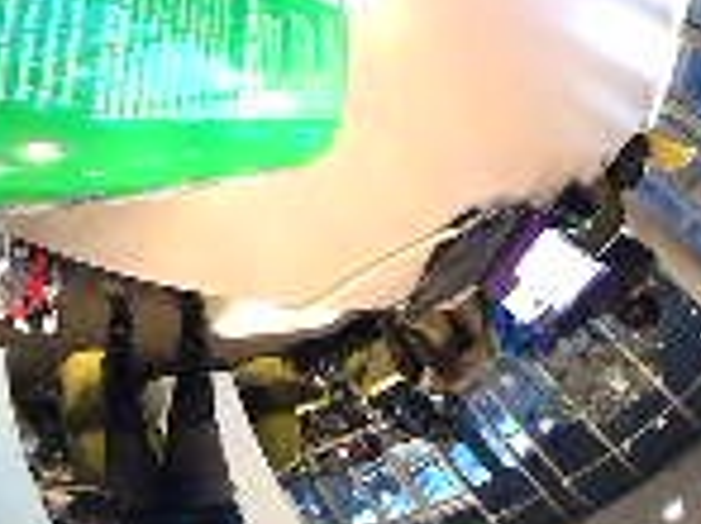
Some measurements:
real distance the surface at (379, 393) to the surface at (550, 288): 3.53m
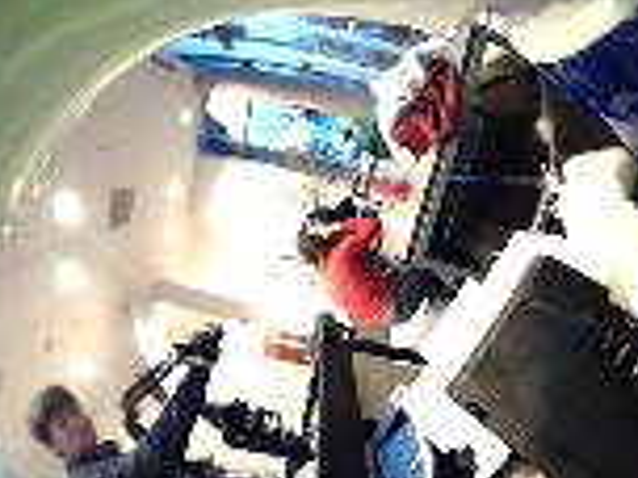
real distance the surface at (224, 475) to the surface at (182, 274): 5.32m
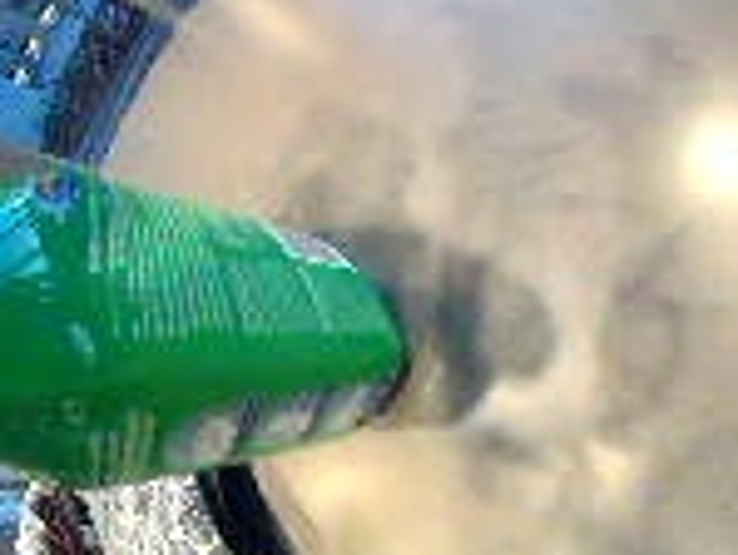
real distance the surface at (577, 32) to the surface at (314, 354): 0.18m
